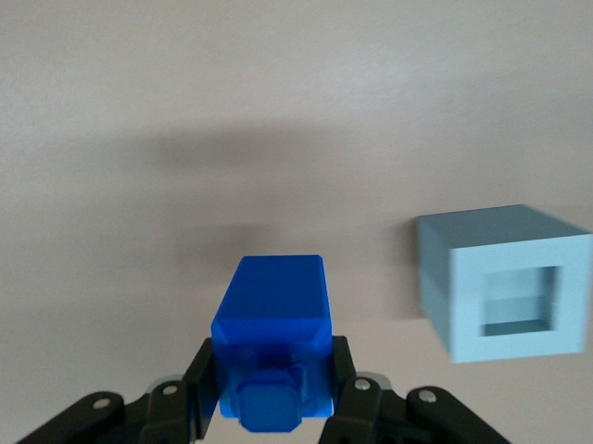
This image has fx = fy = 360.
is the point at x=575, y=69 further away than 60 centimeters from cam
Answer:
No.
is the point at x=184, y=37 further away than 39 centimeters from cam
Answer:
No.
is the point at x=137, y=226 further away than 70 centimeters from cam
Answer:
No.
is the point at x=166, y=397 further away than 5 centimeters from cam
Answer:
Yes.
